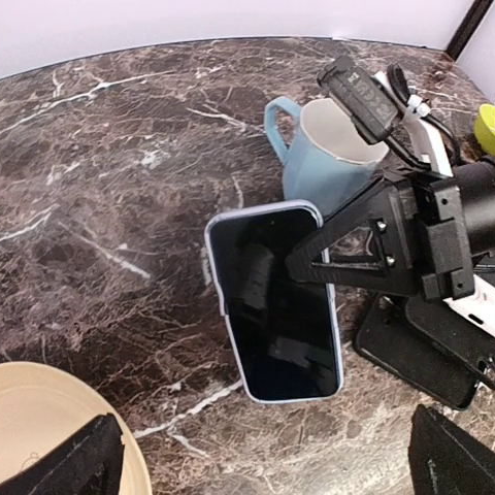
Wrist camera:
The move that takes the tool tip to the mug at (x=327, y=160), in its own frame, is 0.052 metres to the right, 0.040 metres up and 0.217 metres forward.
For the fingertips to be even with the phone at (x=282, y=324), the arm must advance 0.129 metres.
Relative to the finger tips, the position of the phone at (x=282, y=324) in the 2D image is higher.
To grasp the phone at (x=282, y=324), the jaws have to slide right.
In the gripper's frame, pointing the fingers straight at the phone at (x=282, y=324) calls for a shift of 0.013 metres to the right and 0.053 metres down.
